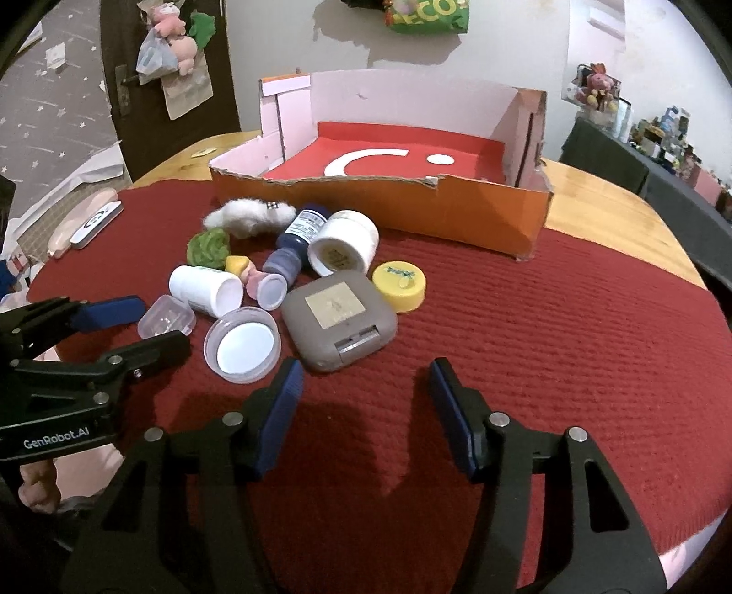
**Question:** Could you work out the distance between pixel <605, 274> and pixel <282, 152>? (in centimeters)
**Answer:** The straight-line distance between pixel <605, 274> and pixel <282, 152> is 37.0 cm.

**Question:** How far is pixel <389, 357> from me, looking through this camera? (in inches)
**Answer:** The camera is separated from pixel <389, 357> by 5.3 in.

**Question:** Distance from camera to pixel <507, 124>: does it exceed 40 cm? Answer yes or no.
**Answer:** no

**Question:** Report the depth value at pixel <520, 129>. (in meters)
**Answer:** Pixel <520, 129> is at a depth of 0.239 m.

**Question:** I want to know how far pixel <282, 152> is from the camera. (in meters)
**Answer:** From the viewpoint of this photo, pixel <282, 152> is 0.313 m away.

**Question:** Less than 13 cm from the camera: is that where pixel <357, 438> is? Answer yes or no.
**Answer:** yes

